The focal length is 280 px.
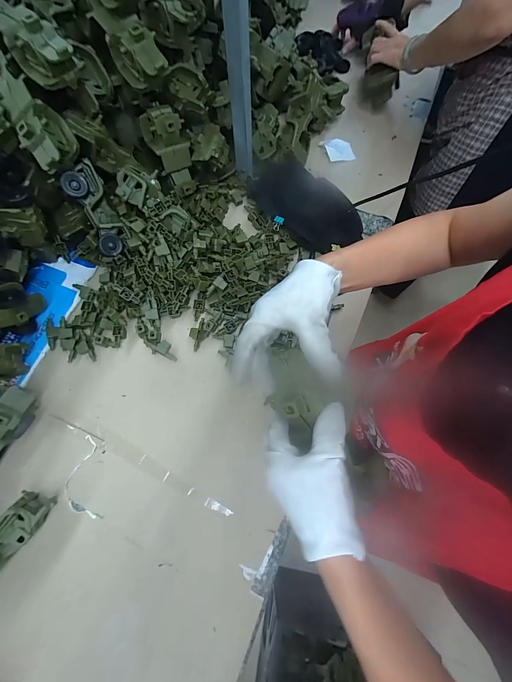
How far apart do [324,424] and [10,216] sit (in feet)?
1.987

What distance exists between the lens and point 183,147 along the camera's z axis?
1.904 ft

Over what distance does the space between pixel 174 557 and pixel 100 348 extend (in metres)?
0.401

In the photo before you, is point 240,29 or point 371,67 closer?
point 240,29

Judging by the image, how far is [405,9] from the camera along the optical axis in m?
0.713

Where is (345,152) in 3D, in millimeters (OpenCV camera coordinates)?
(227, -479, 722)

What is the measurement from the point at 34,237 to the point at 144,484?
0.499 meters

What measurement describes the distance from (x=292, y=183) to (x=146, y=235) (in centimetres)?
30.7

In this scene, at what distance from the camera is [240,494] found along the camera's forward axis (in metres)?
0.510

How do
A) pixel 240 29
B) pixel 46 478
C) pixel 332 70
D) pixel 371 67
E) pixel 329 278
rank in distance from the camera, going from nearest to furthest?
pixel 329 278, pixel 240 29, pixel 46 478, pixel 371 67, pixel 332 70

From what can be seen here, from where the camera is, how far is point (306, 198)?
0.561 m

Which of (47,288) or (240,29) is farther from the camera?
(47,288)

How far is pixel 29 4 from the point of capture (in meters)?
0.449

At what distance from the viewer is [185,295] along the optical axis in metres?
0.578

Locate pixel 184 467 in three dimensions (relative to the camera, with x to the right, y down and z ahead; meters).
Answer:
(-0.129, 0.229, 0.517)

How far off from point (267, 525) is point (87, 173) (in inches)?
28.25

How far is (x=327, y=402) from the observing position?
27.6cm

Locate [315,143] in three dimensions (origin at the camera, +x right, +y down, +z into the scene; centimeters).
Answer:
(15.4, -51.3, 73.9)

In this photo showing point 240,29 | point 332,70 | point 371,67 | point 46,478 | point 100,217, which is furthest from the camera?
point 332,70

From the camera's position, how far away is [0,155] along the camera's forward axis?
481 mm

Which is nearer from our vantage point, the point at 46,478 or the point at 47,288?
the point at 46,478

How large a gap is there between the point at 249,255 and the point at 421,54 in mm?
555

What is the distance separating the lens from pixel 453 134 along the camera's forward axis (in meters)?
0.681
